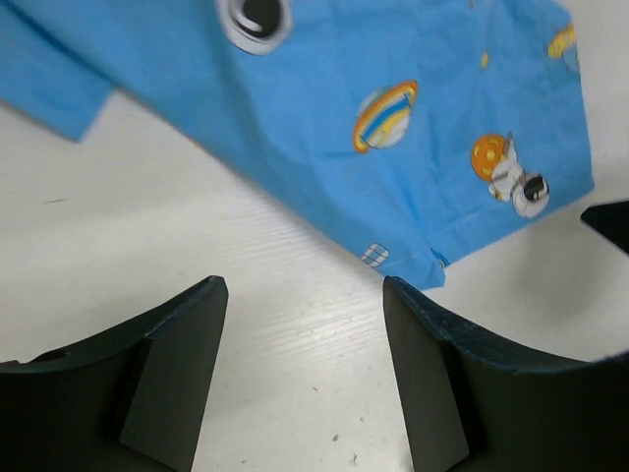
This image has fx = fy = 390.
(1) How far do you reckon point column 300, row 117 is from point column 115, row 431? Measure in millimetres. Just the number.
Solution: 181
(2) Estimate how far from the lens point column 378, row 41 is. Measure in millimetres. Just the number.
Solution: 233
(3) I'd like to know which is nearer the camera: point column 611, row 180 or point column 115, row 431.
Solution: point column 115, row 431
